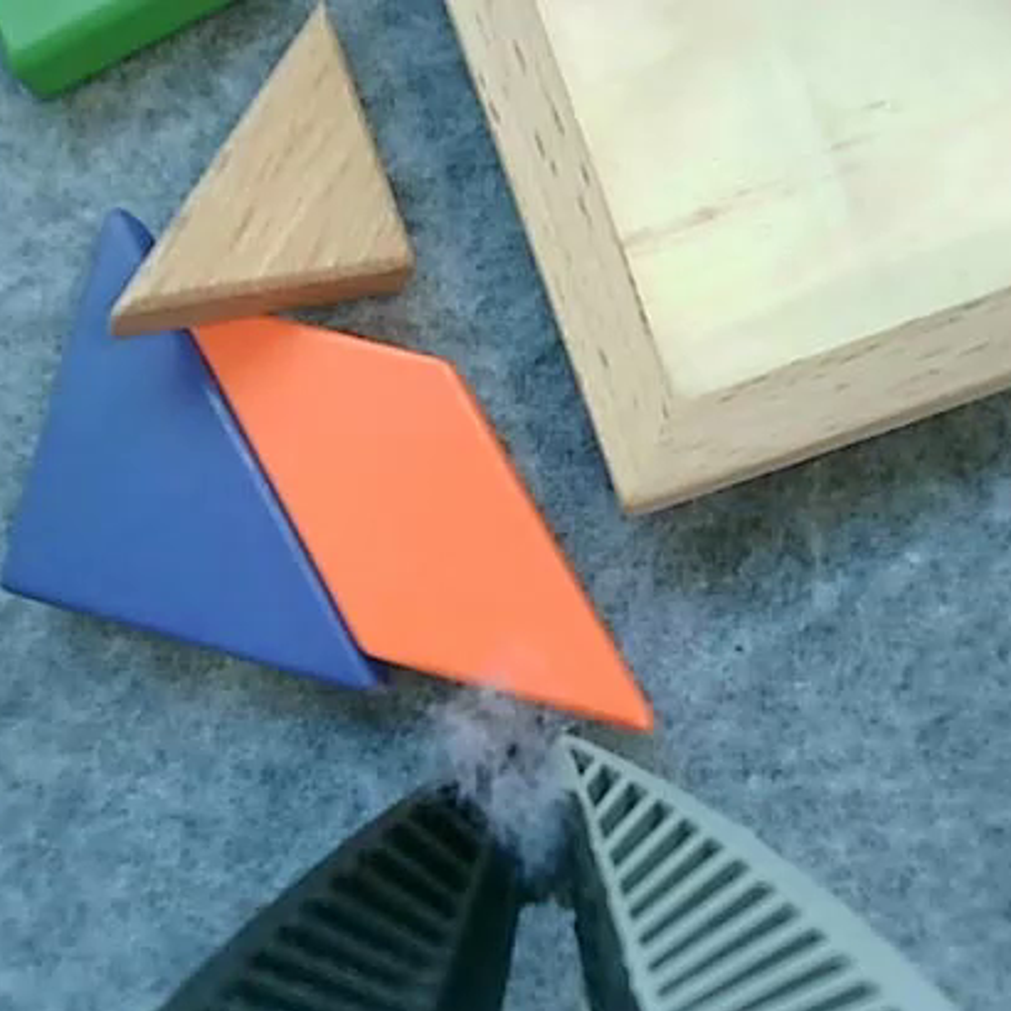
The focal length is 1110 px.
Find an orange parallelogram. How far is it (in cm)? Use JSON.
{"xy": [405, 519], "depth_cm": 12.7}
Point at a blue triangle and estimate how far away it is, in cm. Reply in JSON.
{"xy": [149, 494], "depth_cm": 12.9}
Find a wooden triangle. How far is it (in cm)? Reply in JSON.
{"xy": [282, 200], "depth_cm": 12.6}
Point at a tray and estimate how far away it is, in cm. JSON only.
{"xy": [911, 223], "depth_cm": 13.0}
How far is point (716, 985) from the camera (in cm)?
8.4
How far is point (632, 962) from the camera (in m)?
0.087
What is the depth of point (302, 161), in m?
0.128
